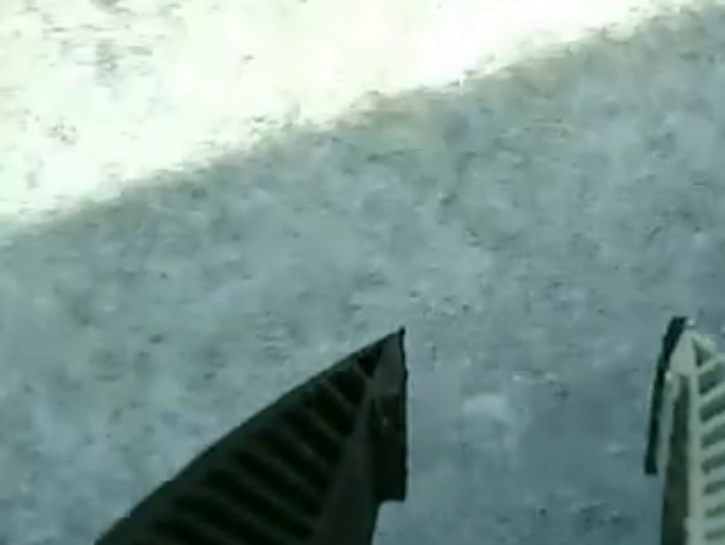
The spot at pixel 275,465 is at a depth of 110 mm.
In this image, the depth of the spot at pixel 90,218 is roughly 201 mm.
The scene depth at the spot at pixel 174,115 is 193 mm.
The Euclidean distance from the spot at pixel 165,440 to the spot at pixel 24,523 measures 37 mm.
The scene depth at the spot at pixel 186,246 is 200 mm.
A string stretched from the spot at pixel 186,246 to the spot at pixel 174,115 would measure 25 mm.
As far as I can tell, the spot at pixel 165,440 is 213 mm from the camera.
